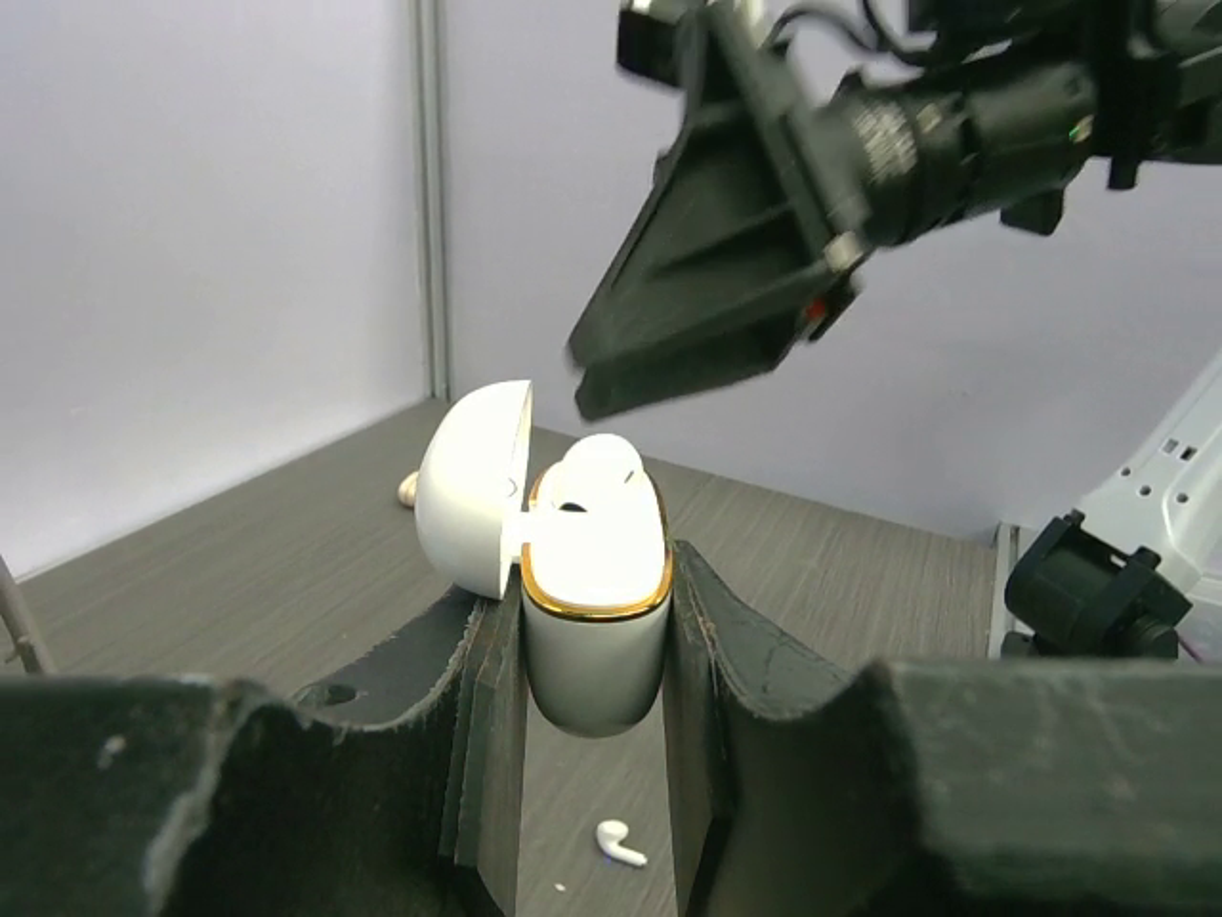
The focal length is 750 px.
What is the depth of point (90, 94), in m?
0.585
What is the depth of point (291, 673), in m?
0.519
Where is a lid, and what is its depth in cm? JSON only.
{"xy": [472, 469], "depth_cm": 10.2}
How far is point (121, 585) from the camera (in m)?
0.596
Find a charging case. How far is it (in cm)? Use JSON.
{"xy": [587, 539], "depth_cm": 11.2}
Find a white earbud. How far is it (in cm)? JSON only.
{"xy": [613, 831], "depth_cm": 41.4}
